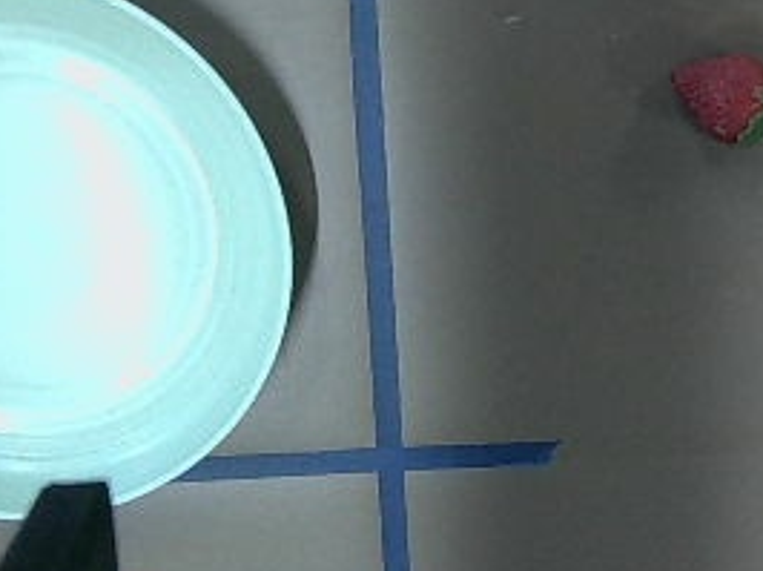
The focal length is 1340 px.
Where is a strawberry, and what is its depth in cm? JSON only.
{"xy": [730, 96], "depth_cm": 43.7}
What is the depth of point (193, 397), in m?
0.481
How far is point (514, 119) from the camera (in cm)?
46.8
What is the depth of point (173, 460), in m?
0.482
